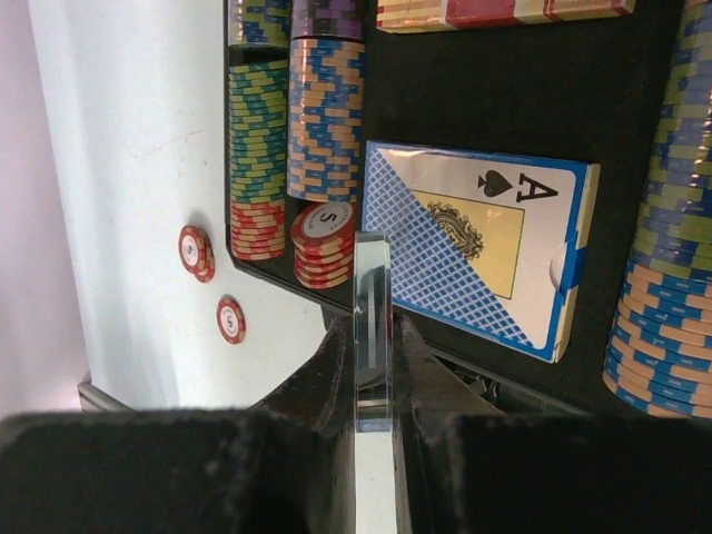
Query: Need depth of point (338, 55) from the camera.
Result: around 196 millimetres
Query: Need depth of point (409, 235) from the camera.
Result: around 186 millimetres
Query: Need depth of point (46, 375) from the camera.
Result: around 736 millimetres
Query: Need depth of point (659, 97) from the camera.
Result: around 129 millimetres
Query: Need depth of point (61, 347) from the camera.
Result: around 747 millimetres
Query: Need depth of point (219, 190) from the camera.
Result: around 393 millimetres
